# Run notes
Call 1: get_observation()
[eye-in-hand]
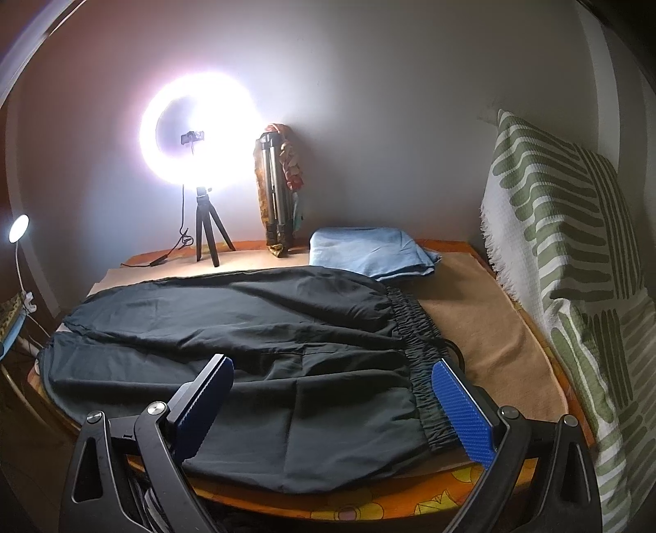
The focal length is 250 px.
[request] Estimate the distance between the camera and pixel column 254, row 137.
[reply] 54.9 centimetres
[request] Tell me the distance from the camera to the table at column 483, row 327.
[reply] 38.1 centimetres
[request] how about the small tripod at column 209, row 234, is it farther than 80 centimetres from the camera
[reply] no
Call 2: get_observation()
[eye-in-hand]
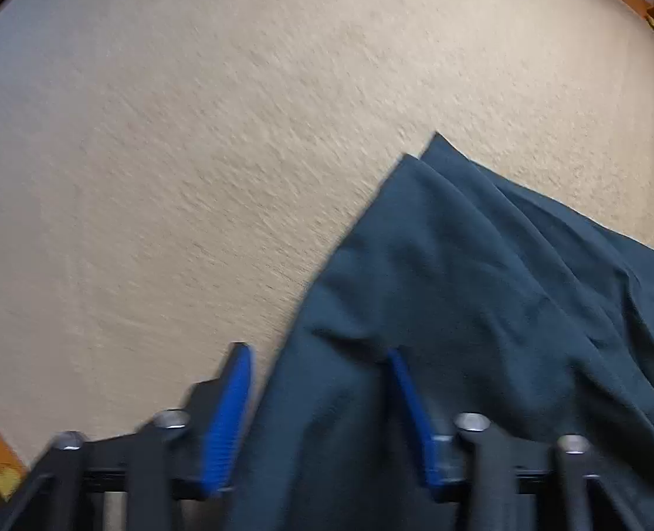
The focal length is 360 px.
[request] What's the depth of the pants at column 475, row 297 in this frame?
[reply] 12.9 centimetres
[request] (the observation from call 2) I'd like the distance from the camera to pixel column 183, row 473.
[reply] 6.1 centimetres
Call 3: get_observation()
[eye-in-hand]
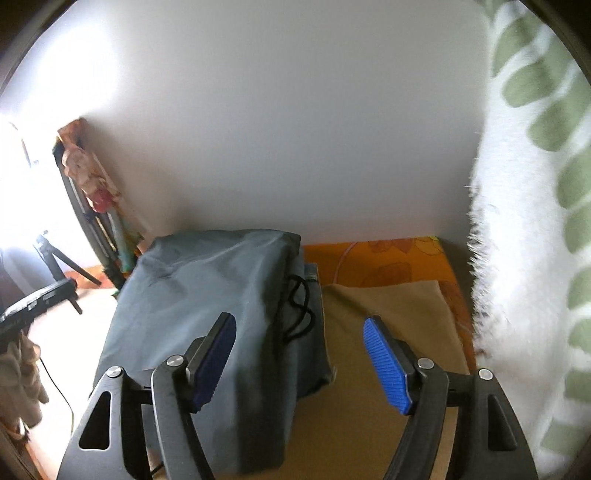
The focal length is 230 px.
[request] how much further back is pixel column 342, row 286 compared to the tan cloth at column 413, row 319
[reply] 5.0 centimetres
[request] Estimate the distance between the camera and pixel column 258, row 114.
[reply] 21.5 centimetres
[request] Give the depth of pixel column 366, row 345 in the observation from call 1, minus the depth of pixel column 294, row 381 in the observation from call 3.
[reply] 16.5 centimetres
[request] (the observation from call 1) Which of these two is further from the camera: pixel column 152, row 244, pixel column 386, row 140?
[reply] pixel column 152, row 244
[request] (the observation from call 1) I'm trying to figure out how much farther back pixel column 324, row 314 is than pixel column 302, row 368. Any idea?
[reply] 8.8 centimetres
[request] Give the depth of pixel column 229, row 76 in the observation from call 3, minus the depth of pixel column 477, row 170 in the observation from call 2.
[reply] 4.1 centimetres
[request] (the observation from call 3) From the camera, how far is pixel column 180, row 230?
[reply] 33.8 centimetres
